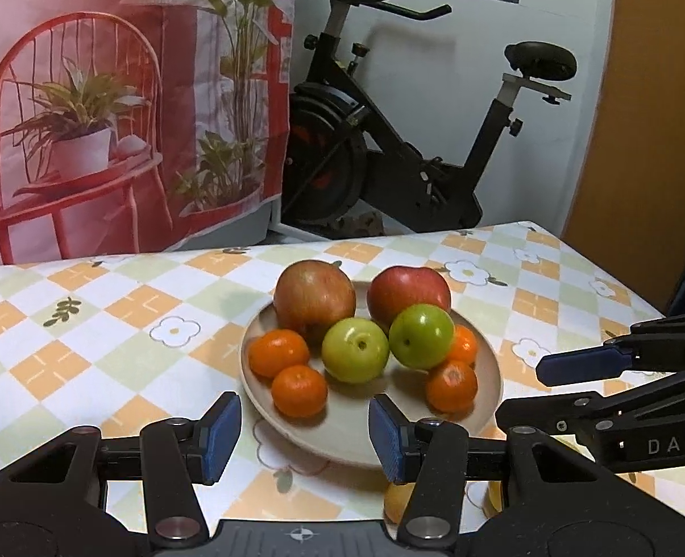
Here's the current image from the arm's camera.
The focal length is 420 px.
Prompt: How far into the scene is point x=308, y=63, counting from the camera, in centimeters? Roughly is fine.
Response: 131

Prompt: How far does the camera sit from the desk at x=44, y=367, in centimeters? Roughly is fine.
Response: 28

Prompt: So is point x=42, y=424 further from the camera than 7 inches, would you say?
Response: yes

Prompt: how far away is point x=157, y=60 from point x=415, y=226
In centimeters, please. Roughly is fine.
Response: 92

